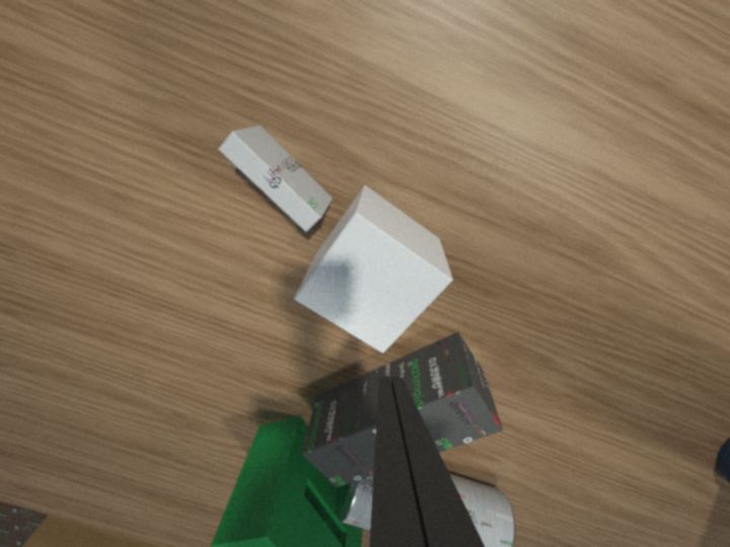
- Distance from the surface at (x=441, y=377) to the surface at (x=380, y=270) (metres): 0.089
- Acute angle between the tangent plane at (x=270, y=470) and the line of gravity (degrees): 0
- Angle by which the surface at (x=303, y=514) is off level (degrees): 90
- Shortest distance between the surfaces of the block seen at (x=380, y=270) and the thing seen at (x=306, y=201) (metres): 0.010
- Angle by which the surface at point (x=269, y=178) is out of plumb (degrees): 89
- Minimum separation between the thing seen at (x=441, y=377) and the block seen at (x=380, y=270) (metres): 0.045
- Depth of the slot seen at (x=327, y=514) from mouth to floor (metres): 0.009
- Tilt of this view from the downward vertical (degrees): 27
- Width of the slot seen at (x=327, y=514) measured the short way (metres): 0.013
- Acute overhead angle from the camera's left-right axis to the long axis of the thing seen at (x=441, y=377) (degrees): 33
